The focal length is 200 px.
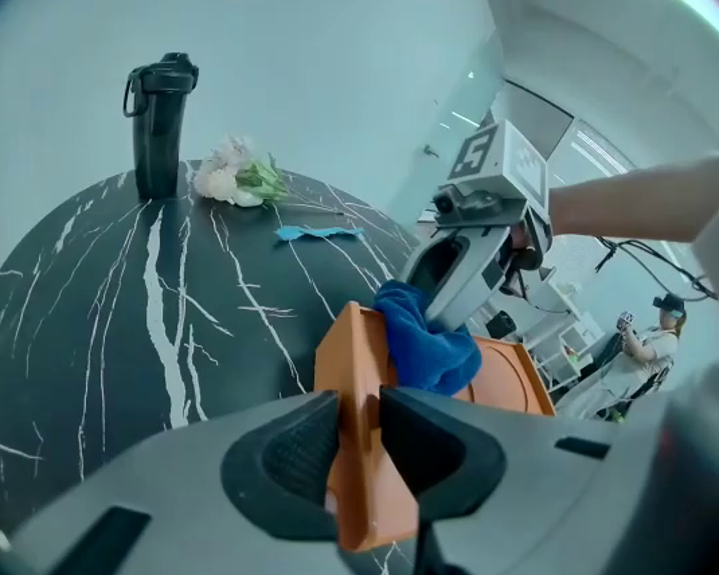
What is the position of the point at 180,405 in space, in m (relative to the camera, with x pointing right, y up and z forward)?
(-0.129, -0.086, 0.105)

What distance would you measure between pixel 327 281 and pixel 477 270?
7.27 inches

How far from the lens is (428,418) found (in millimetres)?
67

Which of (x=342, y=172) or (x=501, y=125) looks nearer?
(x=501, y=125)

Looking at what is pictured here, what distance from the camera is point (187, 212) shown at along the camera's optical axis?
0.23 m

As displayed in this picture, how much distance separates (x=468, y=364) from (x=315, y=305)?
0.542 feet

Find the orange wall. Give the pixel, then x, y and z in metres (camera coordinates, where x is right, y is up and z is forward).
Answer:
(360, 396), at (0.001, -0.060, 0.104)

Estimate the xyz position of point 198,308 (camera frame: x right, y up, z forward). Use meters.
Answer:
(-0.152, -0.020, 0.161)

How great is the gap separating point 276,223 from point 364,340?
26.7 centimetres

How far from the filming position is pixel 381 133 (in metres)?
1.24

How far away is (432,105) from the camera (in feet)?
4.16

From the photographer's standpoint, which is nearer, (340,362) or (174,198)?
(340,362)

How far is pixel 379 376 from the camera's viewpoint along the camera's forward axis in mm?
121

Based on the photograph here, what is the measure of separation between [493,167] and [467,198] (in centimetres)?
4.5

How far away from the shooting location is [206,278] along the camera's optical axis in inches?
7.28

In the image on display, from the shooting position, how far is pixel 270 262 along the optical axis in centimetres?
24.4

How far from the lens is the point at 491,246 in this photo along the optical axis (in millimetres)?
134

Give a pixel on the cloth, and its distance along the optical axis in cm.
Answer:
(426, 341), 12.2 cm

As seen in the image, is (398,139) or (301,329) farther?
(398,139)
